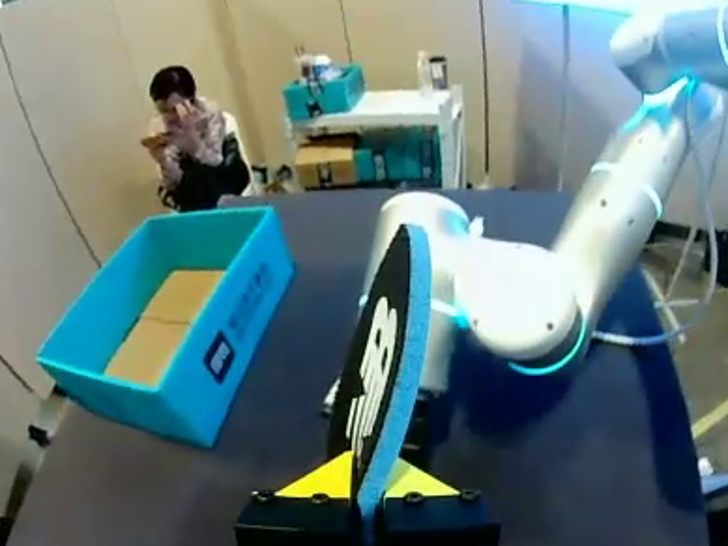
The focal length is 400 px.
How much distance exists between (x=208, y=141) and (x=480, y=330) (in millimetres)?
1646

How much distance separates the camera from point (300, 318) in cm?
63.2

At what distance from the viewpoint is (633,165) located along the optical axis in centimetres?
35.9

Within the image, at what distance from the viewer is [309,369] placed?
0.549 metres

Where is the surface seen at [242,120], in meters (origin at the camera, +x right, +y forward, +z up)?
(-0.838, 2.515, 1.066)

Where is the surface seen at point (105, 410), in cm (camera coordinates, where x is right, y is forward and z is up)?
(-40.1, 49.0, -20.4)

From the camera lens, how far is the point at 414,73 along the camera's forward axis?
1882mm

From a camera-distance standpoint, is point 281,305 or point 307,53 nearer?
point 281,305

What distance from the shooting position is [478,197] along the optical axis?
84.8 cm

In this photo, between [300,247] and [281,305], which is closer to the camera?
[281,305]

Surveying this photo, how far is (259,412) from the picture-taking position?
0.503 m

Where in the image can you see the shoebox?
[174,343]

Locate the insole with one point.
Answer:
[382,350]

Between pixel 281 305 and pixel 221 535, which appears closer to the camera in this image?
pixel 221 535

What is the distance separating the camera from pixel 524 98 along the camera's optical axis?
67.50 inches

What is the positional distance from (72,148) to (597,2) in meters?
2.385

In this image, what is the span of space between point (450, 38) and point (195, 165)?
1.360 metres

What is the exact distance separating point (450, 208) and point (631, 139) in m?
0.253

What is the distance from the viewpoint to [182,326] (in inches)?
25.58
